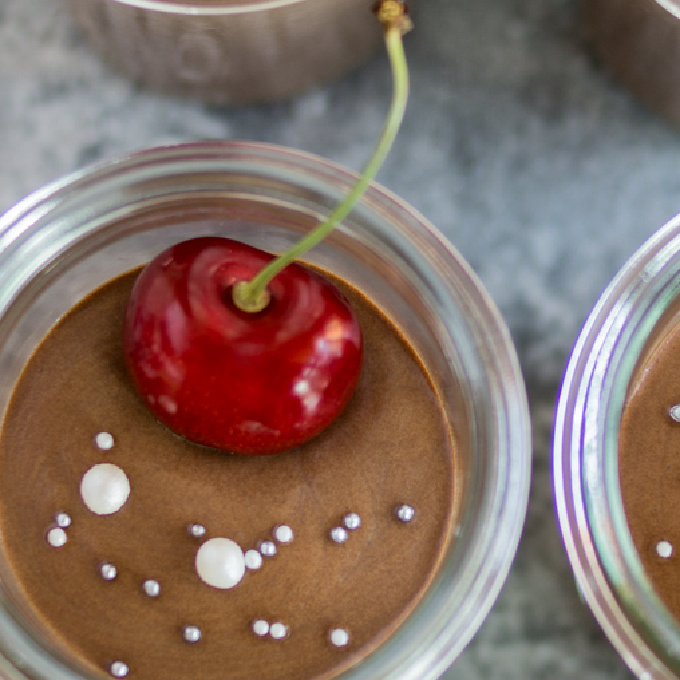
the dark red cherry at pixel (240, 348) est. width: 26 mm.
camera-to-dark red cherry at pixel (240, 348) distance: 231 mm.
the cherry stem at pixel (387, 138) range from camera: 225 mm.
